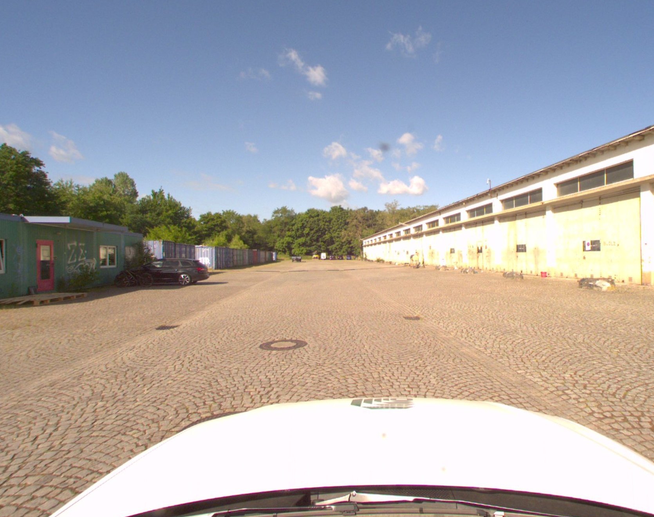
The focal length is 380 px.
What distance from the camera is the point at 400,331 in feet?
24.3

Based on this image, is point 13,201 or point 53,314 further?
point 13,201

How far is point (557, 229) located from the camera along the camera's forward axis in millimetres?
17880

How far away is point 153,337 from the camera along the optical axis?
26.9 feet

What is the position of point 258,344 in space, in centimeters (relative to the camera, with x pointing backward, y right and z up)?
(-680, -111, -146)

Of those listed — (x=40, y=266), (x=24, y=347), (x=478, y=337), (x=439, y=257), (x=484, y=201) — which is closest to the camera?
(x=478, y=337)

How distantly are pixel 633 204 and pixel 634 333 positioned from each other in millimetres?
10123

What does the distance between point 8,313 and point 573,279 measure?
20.7 metres

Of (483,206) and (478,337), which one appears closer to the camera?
(478,337)

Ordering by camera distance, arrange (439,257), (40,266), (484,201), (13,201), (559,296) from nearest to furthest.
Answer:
1. (559,296)
2. (40,266)
3. (484,201)
4. (439,257)
5. (13,201)

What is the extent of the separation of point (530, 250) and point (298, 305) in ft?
51.4

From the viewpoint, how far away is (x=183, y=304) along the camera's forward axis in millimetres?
13674

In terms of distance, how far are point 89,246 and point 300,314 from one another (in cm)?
1491

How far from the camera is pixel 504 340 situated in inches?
249

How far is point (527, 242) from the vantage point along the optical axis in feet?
68.2

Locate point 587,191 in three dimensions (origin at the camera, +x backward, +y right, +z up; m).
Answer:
(-15.06, 11.38, 2.87)

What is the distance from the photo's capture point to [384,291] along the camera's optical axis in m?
15.8

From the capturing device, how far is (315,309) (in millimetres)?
10799

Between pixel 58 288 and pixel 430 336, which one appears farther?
pixel 58 288

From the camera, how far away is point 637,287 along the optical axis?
1213 cm

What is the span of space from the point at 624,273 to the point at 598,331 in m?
10.0

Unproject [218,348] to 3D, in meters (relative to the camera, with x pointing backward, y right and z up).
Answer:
(-6.61, -1.73, -1.47)

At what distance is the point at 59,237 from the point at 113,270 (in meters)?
5.09
